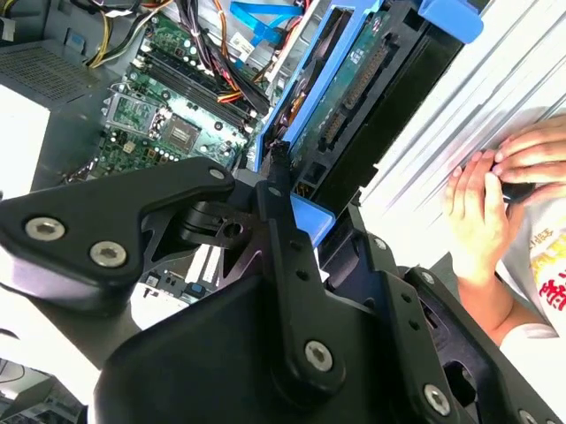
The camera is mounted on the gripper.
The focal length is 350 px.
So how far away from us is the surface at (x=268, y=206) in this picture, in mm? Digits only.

105

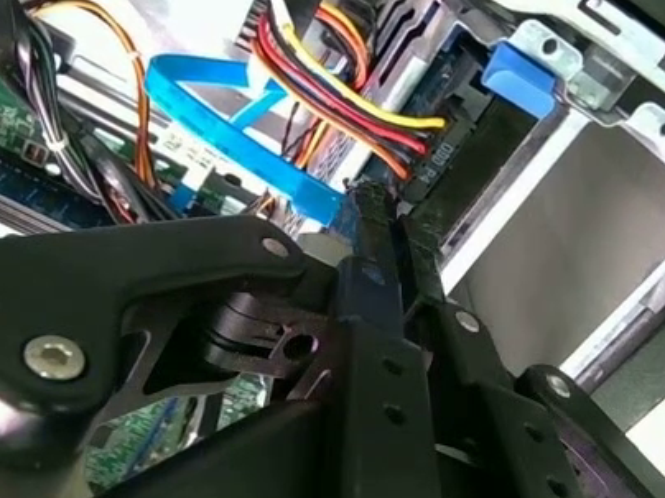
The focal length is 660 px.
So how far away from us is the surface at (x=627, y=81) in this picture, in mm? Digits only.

151

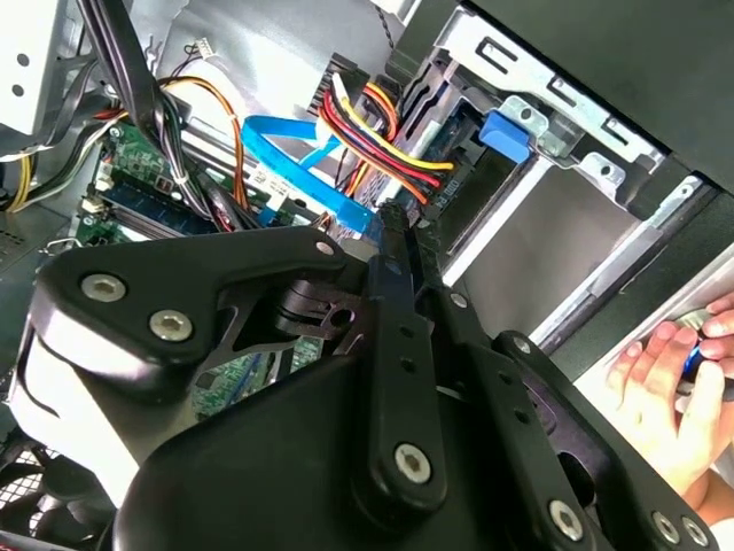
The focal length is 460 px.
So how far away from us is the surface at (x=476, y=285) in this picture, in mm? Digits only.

291

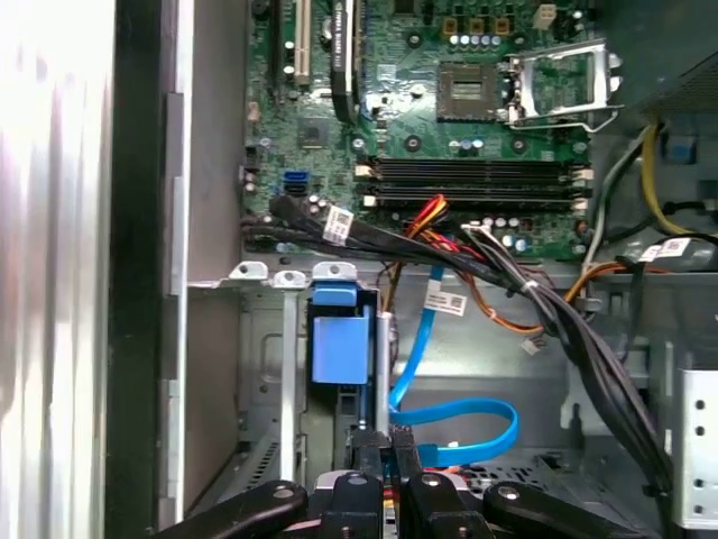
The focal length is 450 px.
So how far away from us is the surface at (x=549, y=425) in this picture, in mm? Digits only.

329

